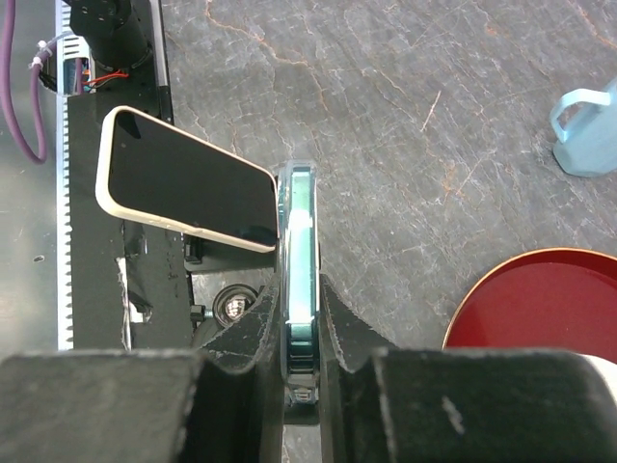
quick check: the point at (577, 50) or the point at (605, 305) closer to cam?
the point at (605, 305)

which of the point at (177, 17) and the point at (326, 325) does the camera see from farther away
the point at (177, 17)

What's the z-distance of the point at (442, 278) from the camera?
40.0 centimeters

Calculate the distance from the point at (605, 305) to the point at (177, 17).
61.5 centimeters

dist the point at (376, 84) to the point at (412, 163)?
11.7 centimeters

